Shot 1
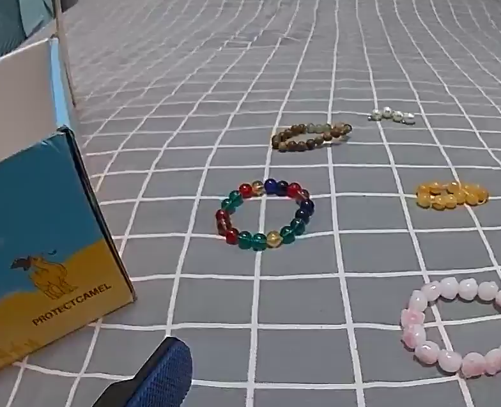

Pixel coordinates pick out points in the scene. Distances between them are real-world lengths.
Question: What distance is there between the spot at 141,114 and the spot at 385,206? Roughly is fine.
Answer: 304 millimeters

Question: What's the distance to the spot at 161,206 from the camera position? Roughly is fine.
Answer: 295 millimeters

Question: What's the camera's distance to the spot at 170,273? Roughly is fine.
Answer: 242 millimeters

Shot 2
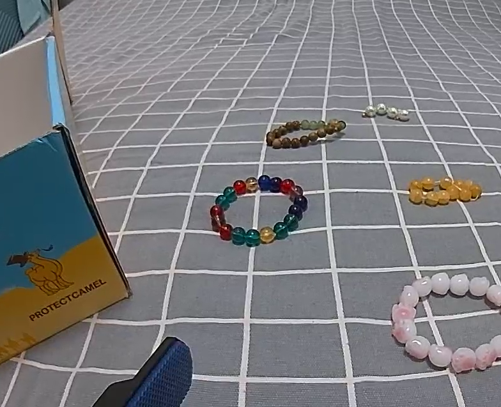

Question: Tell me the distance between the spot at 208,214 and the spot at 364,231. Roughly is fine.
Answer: 110 millimeters

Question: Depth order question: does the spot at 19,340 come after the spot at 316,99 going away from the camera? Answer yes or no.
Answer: no

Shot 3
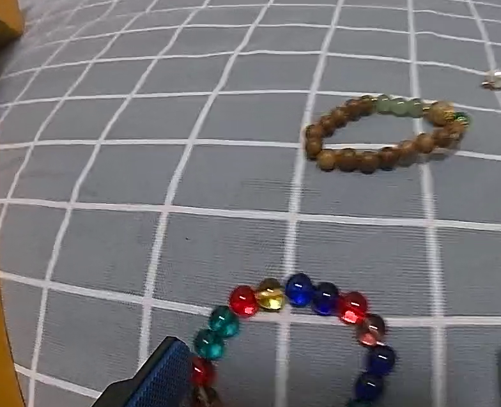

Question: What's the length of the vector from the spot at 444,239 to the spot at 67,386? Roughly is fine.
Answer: 150 millimeters

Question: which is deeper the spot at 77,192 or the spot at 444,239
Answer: the spot at 77,192

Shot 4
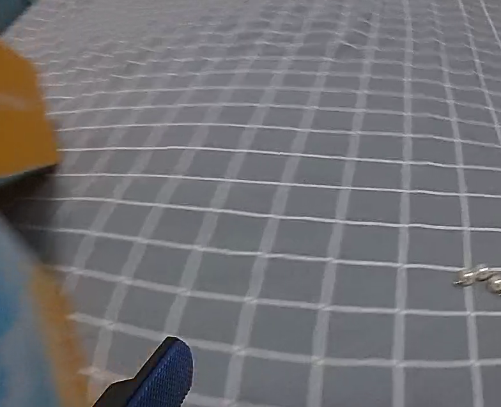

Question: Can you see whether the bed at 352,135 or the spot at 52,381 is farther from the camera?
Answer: the bed at 352,135

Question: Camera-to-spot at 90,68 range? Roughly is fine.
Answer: 558 millimeters

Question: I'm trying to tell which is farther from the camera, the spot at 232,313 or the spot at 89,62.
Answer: the spot at 89,62

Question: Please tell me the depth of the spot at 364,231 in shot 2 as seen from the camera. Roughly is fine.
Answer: 247 millimeters

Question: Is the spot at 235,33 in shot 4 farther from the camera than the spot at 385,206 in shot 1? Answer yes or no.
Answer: yes

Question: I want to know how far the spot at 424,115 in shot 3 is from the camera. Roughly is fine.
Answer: 165 millimeters

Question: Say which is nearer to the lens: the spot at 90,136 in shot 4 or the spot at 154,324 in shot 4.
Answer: the spot at 154,324 in shot 4

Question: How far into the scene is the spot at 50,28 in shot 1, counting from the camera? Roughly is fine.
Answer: 1015 millimeters

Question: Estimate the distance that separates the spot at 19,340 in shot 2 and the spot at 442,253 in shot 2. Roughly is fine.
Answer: 271 millimeters

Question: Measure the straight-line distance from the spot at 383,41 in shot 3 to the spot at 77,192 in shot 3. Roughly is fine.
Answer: 186 millimeters

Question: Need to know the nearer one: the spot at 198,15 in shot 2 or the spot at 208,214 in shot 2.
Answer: the spot at 208,214 in shot 2

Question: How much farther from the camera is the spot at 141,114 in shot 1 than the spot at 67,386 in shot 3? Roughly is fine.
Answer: 317 millimeters

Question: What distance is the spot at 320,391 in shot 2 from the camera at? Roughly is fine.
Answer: 162 millimeters

